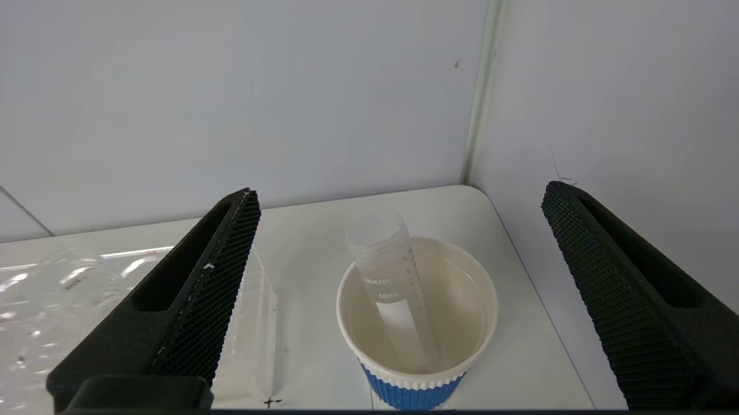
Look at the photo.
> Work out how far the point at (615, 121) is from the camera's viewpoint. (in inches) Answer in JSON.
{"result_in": 6.8}
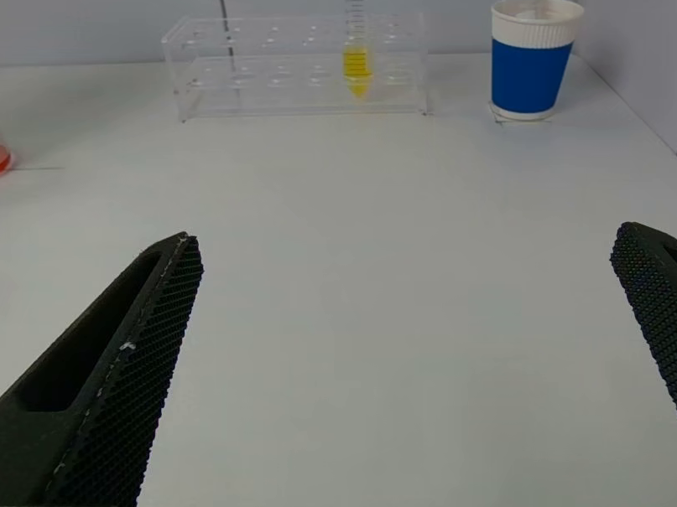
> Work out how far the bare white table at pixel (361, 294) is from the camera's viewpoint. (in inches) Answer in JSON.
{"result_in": 12.6}
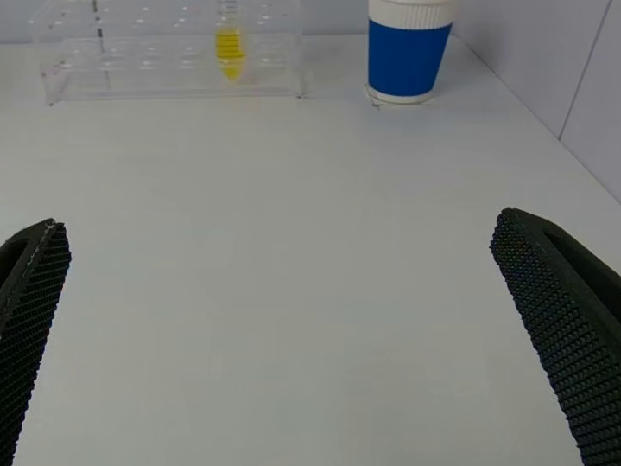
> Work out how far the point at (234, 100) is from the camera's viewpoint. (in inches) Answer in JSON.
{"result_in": 20.3}
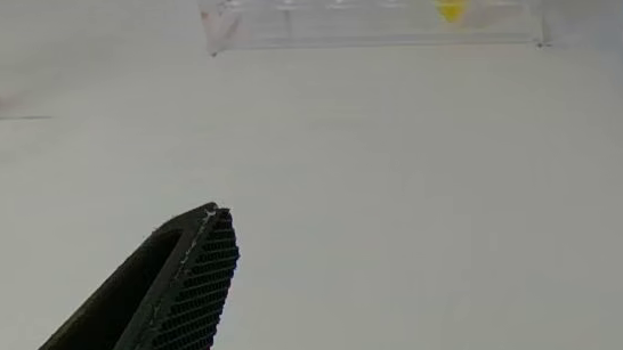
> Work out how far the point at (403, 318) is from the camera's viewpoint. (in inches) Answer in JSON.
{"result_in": 11.9}
